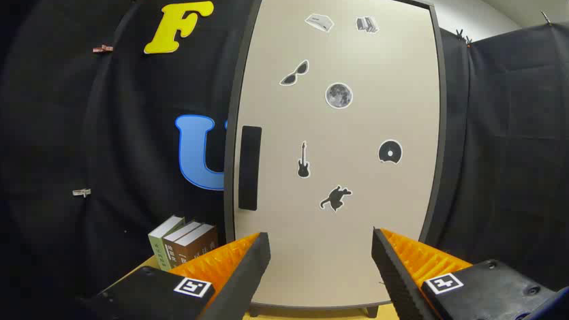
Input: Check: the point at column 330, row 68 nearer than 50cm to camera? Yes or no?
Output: yes
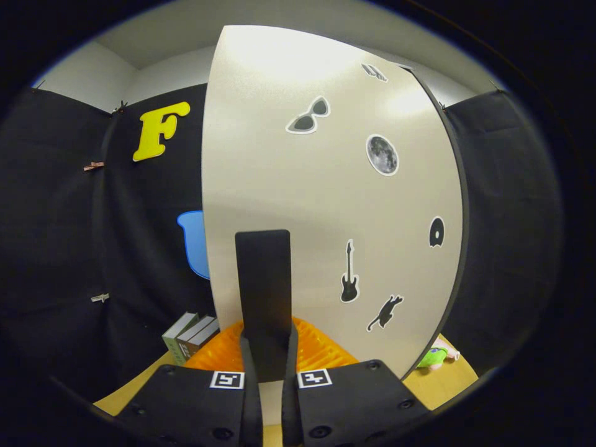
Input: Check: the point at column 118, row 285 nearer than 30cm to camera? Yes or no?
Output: no
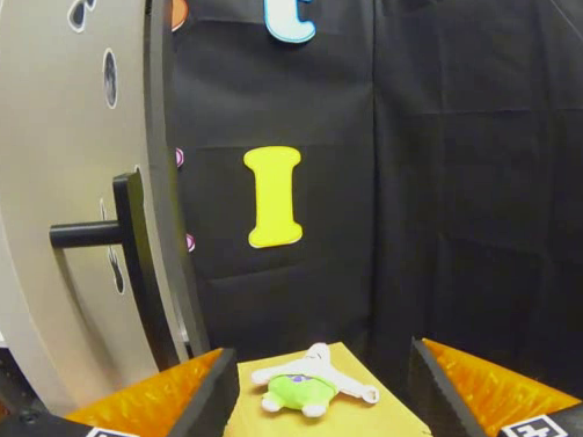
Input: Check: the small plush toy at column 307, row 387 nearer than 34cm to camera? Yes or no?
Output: no
